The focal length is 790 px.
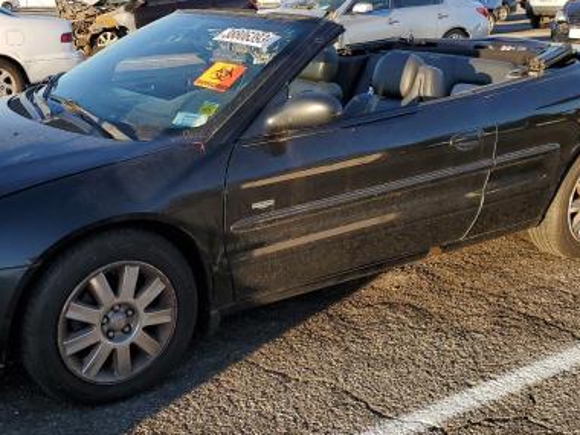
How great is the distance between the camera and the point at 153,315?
2970 millimetres

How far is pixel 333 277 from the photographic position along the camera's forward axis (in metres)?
3.54

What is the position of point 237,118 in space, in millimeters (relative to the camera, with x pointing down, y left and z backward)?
(-400, 214, -3205)

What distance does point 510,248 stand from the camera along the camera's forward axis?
4.82m

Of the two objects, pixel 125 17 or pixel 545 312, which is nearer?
pixel 545 312

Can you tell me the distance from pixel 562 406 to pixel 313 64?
6.68ft

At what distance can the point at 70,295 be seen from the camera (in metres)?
2.74

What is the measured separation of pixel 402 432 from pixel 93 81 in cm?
225

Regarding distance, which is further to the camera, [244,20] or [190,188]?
[244,20]

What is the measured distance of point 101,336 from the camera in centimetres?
285

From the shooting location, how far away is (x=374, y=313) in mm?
3838

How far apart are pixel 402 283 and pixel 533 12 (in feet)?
67.4

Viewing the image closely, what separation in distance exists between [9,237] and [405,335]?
1.84 m

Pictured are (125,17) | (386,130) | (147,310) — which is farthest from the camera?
(125,17)

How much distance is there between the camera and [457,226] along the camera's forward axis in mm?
3949

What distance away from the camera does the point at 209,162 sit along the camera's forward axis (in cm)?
306

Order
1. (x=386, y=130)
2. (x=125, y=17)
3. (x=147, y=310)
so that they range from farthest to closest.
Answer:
(x=125, y=17) > (x=386, y=130) > (x=147, y=310)

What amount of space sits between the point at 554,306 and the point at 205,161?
1994 mm

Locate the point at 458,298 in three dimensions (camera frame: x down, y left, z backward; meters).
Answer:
(0.41, -0.84, -4.07)

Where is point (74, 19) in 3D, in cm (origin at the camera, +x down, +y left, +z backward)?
(-399, 434, -1575)

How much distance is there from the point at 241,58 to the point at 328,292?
128cm

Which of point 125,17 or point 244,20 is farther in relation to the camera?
point 125,17

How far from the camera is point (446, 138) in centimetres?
377
